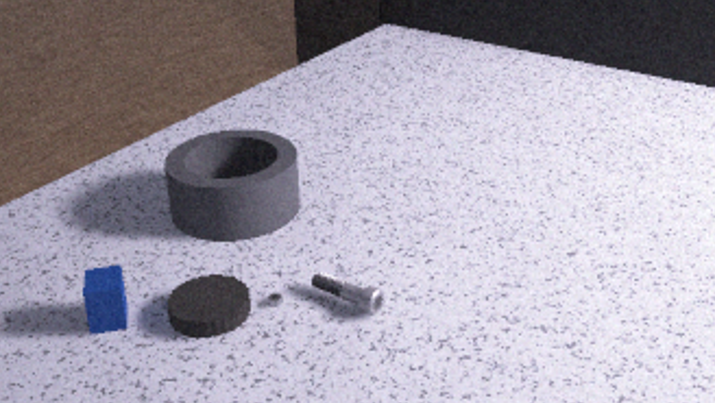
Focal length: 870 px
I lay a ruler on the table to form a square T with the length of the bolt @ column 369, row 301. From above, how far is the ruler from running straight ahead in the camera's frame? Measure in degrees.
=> 36
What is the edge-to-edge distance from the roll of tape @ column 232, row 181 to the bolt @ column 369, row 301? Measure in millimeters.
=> 86
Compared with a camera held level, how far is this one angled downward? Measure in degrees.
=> 29
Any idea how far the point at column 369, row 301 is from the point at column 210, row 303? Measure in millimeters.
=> 108
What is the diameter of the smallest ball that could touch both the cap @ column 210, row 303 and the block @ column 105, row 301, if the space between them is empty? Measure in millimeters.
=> 27
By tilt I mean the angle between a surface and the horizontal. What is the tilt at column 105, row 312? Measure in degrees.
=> 90
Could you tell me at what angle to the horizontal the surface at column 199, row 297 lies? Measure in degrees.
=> 0
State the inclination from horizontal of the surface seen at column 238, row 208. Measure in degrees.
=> 90
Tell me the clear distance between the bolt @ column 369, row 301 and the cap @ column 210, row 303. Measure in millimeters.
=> 44
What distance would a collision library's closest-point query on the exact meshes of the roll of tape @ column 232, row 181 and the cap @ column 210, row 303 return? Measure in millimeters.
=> 64
